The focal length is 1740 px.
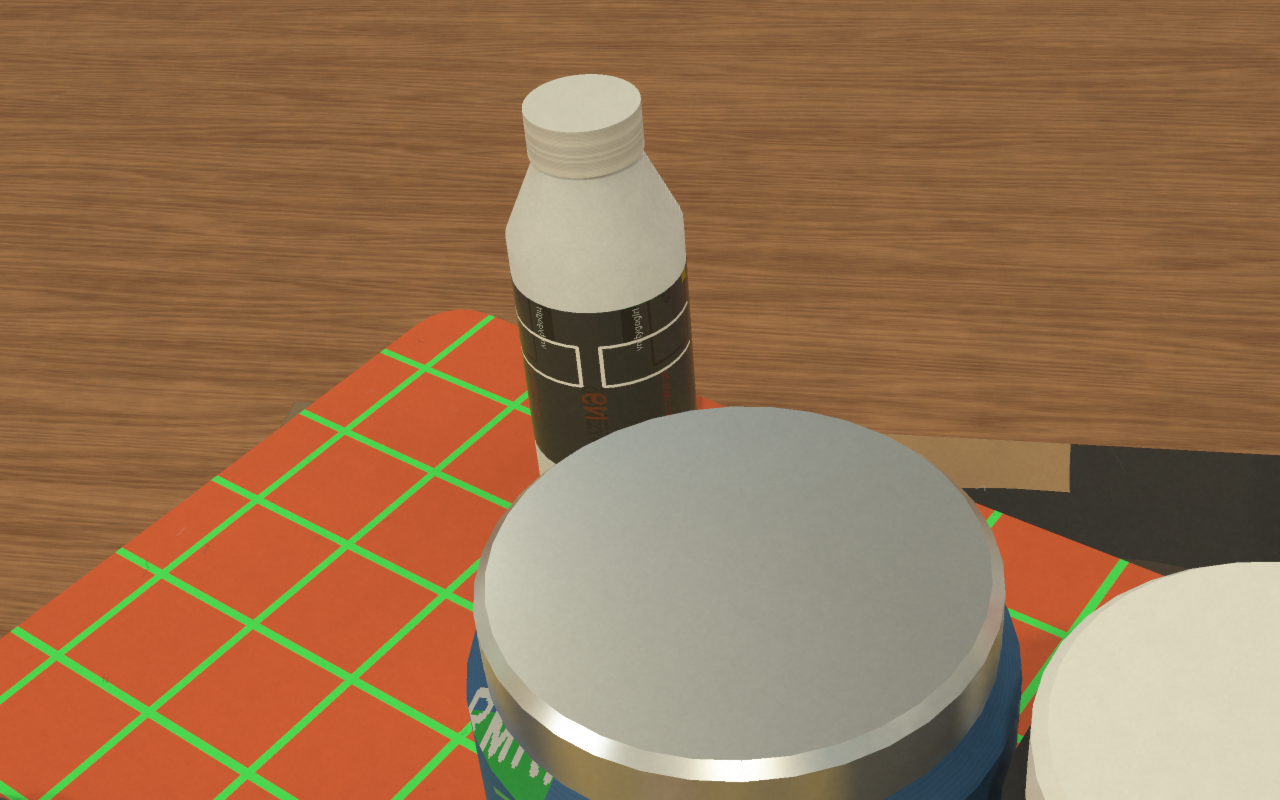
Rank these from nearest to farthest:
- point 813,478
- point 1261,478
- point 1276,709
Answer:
1. point 1276,709
2. point 813,478
3. point 1261,478

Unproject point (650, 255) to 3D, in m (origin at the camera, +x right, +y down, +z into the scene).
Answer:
(0.003, -0.037, 0.443)

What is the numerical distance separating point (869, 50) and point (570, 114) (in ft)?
6.539

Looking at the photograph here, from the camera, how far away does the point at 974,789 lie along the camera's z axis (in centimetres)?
25.6

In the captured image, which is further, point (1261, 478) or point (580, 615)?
point (1261, 478)

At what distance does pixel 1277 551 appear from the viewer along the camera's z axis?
18.12 inches

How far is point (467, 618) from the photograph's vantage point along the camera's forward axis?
46.3 cm

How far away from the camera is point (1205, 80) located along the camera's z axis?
2223 millimetres

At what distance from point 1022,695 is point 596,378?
135 millimetres

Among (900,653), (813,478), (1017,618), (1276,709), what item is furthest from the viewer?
(1017,618)

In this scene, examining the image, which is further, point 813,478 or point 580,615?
point 813,478

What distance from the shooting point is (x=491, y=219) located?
2.087 metres

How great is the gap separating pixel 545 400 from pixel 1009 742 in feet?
0.754

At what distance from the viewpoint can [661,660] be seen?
0.831 ft

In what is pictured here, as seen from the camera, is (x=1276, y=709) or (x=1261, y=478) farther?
(x=1261, y=478)

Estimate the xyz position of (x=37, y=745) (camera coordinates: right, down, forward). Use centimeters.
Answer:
(-15.2, 8.7, 43.8)

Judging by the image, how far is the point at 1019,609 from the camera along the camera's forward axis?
45.0 centimetres

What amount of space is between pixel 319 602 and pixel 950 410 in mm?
1328

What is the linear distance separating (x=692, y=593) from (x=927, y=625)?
0.116 feet

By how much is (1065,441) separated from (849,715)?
1495mm

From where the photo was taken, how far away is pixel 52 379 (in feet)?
6.216

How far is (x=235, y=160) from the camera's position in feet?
7.371

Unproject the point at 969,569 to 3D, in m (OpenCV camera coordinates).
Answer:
(0.050, 0.026, 0.263)
